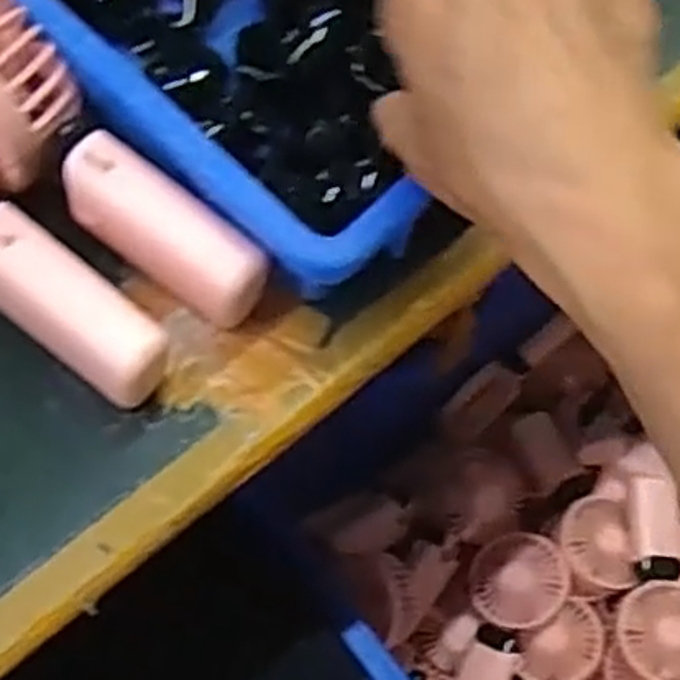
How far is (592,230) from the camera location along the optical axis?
0.285m

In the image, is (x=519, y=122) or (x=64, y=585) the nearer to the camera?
(x=519, y=122)

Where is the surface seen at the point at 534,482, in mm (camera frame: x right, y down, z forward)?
(185, 136, 953)

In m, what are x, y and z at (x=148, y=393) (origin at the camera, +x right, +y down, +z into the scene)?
(-0.075, 0.021, 0.387)

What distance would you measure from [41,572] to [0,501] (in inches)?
1.88

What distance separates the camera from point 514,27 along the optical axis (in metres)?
0.300

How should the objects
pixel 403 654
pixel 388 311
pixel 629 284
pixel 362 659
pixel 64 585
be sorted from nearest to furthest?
pixel 629 284, pixel 64 585, pixel 388 311, pixel 362 659, pixel 403 654

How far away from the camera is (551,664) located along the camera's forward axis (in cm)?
90.2

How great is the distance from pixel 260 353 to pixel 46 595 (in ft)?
0.407

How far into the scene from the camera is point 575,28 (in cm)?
30.2

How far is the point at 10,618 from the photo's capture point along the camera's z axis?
352mm

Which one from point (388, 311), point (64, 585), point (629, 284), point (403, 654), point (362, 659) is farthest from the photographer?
point (403, 654)

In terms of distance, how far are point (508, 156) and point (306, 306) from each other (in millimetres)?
138

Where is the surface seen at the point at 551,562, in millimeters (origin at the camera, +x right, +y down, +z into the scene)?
(189, 200, 892)

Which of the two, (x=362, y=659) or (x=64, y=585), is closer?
(x=64, y=585)

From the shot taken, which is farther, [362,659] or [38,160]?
[362,659]

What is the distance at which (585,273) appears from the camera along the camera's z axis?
28.5 cm

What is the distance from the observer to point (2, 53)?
14.41 inches

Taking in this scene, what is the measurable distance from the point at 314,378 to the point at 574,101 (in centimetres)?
15.5

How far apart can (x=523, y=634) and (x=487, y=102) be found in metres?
0.695

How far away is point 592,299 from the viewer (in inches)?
11.25

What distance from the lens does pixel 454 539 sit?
934mm

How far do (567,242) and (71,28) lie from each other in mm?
205
